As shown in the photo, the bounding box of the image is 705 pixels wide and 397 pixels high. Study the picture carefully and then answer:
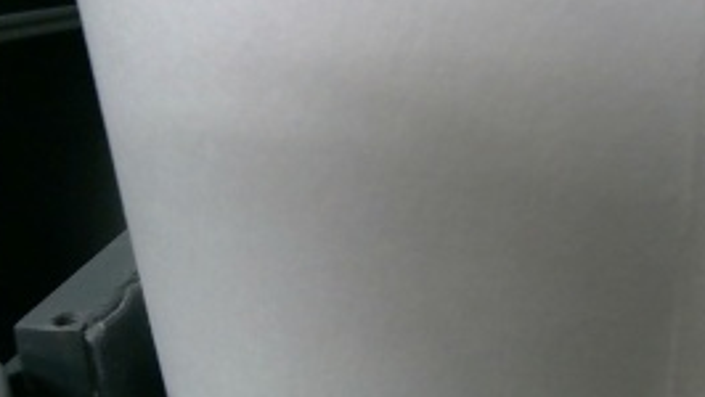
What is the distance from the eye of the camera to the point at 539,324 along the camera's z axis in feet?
0.154

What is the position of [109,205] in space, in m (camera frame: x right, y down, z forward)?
(-0.467, 0.013, 1.149)

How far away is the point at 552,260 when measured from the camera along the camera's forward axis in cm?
4.5

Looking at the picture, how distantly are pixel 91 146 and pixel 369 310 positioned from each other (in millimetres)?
1161

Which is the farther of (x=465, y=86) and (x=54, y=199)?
(x=54, y=199)

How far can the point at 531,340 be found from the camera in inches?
1.87

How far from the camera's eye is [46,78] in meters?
1.021

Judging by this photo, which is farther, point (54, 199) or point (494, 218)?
point (54, 199)

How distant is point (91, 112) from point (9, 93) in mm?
142

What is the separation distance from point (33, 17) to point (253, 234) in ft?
3.623

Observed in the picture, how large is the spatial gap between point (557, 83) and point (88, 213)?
118.6 centimetres

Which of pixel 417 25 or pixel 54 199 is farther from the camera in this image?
pixel 54 199

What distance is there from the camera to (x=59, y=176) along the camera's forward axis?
1057 mm

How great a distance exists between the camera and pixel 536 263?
0.148 feet

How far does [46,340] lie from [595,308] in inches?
2.32

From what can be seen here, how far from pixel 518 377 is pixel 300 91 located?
0.099 feet

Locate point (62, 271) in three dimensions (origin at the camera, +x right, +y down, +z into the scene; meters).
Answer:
(-0.526, 0.133, 1.083)

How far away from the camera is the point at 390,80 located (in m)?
0.042

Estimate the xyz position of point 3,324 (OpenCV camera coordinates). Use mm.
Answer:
(-584, 212, 1005)

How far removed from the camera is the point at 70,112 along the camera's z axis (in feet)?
3.484

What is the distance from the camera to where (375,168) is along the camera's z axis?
0.045 meters
